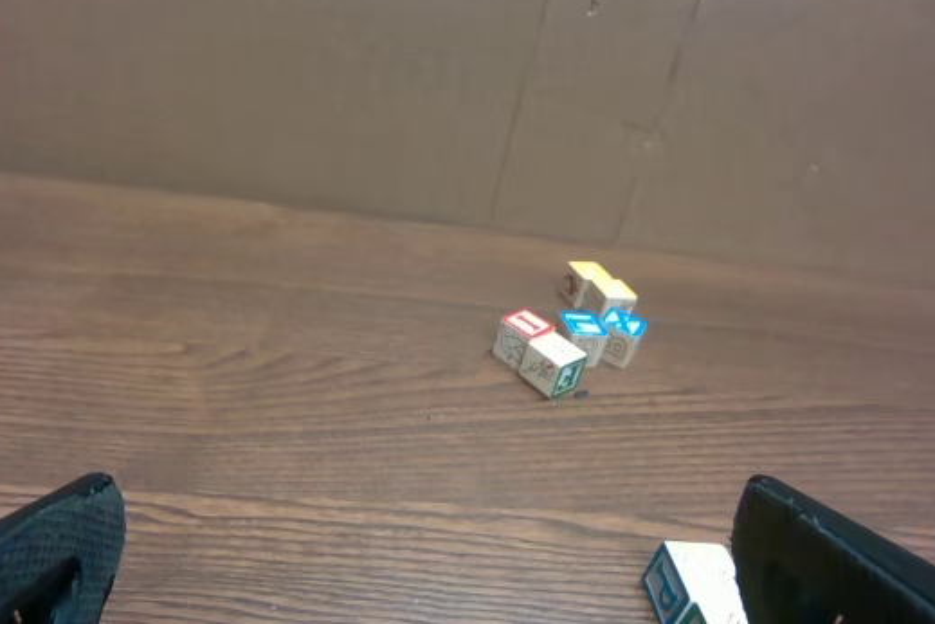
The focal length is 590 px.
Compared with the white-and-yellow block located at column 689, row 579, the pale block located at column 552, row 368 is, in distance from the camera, farther.
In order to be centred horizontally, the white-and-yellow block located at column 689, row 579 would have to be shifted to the left.
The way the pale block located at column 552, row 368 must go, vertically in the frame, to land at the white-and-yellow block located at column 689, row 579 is down.
